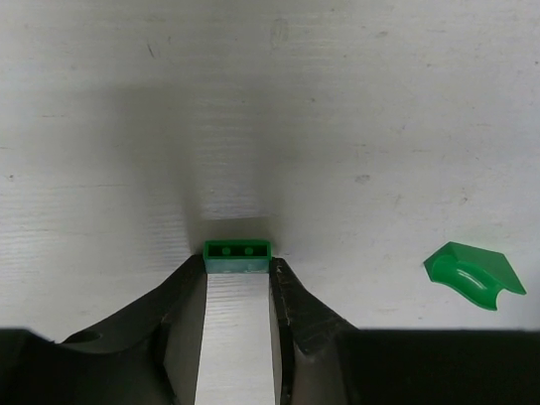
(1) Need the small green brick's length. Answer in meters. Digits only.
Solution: 0.024
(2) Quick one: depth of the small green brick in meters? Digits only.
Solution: 0.142
